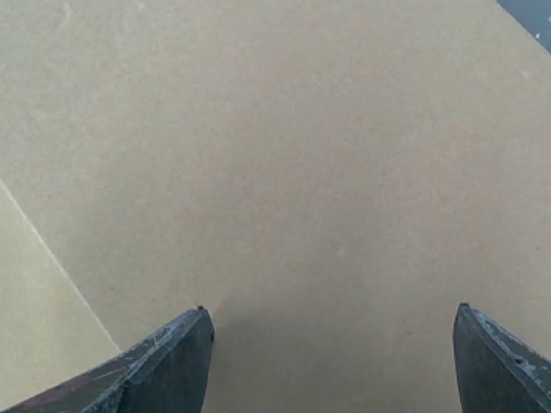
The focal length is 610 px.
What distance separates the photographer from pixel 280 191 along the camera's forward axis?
0.580 ft

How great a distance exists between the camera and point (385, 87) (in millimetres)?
201

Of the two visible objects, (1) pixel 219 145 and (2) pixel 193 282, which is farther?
(1) pixel 219 145

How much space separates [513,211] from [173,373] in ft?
0.40

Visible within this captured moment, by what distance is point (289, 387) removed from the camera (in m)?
0.15

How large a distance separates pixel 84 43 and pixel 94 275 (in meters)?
0.07

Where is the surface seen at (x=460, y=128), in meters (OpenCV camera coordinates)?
(0.062, -0.026, 0.198)

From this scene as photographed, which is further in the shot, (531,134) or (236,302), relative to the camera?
(531,134)

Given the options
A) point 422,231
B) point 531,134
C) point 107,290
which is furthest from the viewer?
point 531,134

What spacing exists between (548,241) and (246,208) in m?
0.10

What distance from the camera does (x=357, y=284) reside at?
16.7cm

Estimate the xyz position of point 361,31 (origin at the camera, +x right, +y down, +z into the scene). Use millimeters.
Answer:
(30, -61, 211)

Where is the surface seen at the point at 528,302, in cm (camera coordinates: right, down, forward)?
(7.5, 2.9, 17.1)

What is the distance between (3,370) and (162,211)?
6.9 cm

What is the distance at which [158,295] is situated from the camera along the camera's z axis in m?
0.16

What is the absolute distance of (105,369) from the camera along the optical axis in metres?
0.11

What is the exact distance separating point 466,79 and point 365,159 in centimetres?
5.5

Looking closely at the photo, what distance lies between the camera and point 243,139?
7.22 inches

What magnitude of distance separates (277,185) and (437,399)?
75 mm

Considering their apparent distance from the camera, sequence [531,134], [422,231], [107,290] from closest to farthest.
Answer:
[107,290] < [422,231] < [531,134]

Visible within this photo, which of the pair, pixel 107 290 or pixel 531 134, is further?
pixel 531 134

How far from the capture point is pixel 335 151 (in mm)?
186

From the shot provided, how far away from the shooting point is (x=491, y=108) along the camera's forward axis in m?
0.20
